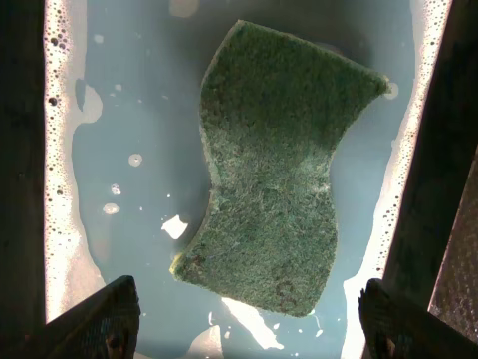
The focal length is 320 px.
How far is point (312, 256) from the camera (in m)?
0.145
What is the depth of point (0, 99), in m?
0.120
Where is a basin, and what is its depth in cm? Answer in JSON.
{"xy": [4, 179], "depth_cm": 12.8}
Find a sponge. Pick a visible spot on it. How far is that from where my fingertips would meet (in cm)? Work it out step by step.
Where the fingertips would meet: pixel (247, 294), depth ≈ 9.5 cm
Sponge: pixel (273, 171), depth ≈ 13.6 cm
Ahead = object depth − fingertip depth = 13.6 − 9.5 = 4.1 cm
Right of the fingertips ≈ 1.0 cm
Down from the fingertips ≈ -3.7 cm
Straight-line distance = √(ahead² + right² + down²) = √(4.1² + 1.0² + (-3.7)²) = 5.6 cm
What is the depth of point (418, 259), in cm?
14.8
